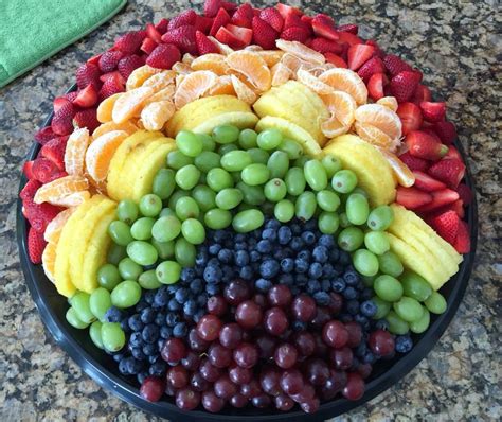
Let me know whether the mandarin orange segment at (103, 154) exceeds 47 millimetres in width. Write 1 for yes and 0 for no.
0
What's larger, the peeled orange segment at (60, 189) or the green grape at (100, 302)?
Measured along its longest side, the larger of the peeled orange segment at (60, 189) and the green grape at (100, 302) is the peeled orange segment.
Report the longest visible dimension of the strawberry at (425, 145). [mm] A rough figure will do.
The overall length of the strawberry at (425, 145) works out to 38 millimetres.
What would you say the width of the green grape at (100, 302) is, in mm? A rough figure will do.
A grasp on the green grape at (100, 302) requires a jaw opening of about 17 millimetres.
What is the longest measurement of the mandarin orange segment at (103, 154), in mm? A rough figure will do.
The longest side of the mandarin orange segment at (103, 154) is approximately 45 millimetres.
